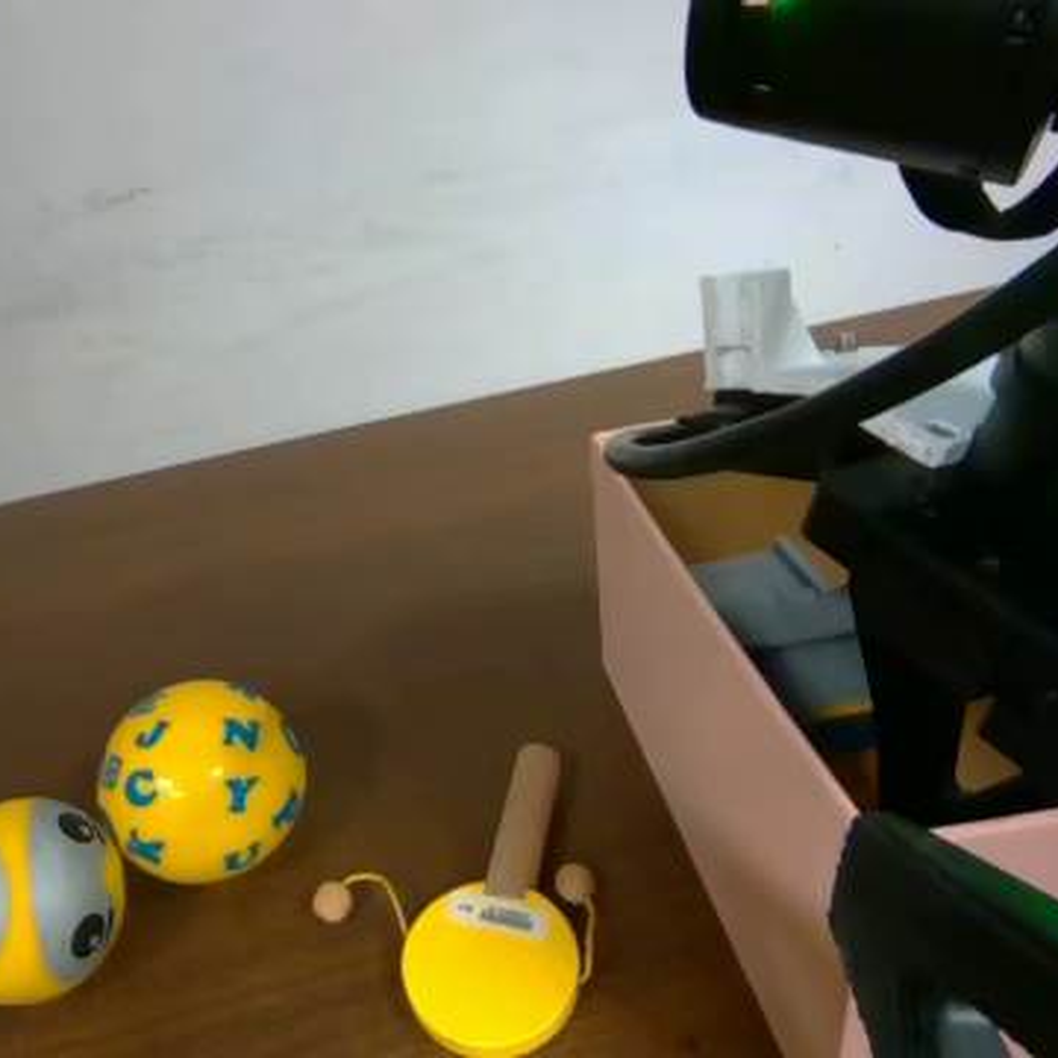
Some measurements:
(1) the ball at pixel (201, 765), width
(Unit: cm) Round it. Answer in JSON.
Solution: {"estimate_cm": 6}
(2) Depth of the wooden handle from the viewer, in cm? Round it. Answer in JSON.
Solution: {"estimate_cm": 31}
